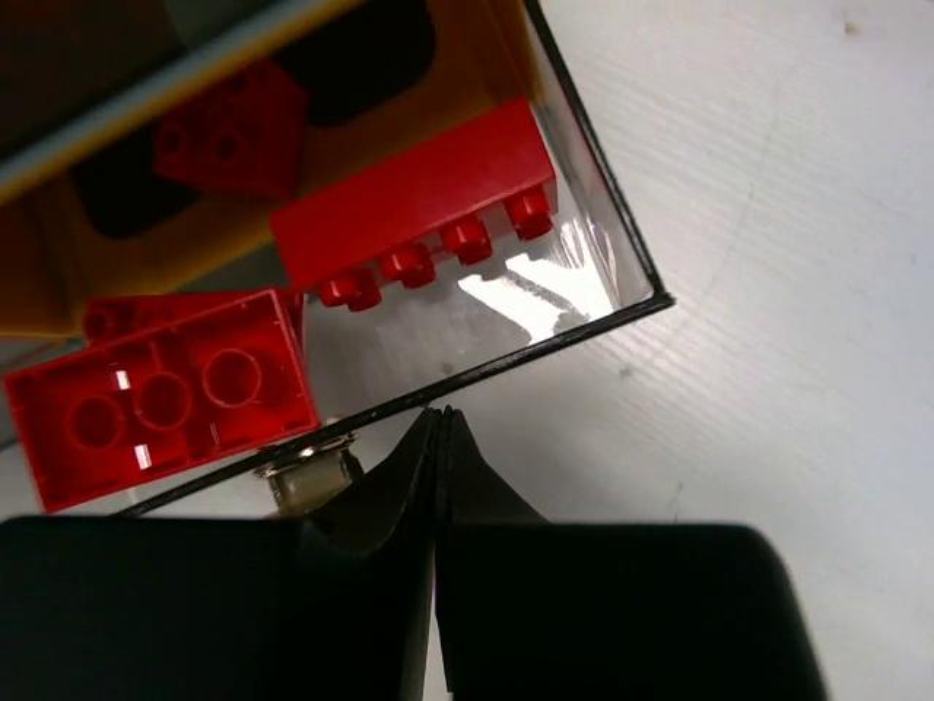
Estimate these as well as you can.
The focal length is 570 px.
the small red lego at column 429, row 205 major axis length: 6.2 centimeters
estimated depth of the small red lego at column 429, row 205: 12.3 centimeters
the small red lego at column 429, row 205 real width: 2.7 centimeters
